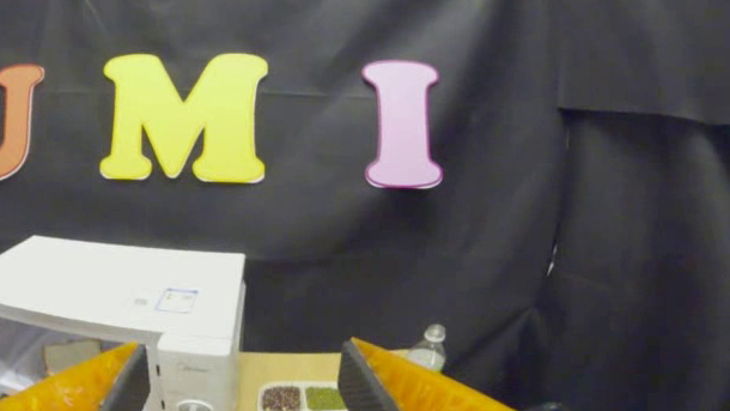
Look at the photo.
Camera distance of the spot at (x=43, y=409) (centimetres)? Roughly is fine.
6 centimetres
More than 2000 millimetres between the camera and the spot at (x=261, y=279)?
No
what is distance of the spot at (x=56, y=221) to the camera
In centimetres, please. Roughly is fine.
65 centimetres
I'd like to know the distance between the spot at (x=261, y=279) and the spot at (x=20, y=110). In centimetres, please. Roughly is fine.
72 centimetres
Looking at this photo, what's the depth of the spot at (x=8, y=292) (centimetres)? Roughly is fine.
33 centimetres
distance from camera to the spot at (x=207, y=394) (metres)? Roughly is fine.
0.37 metres
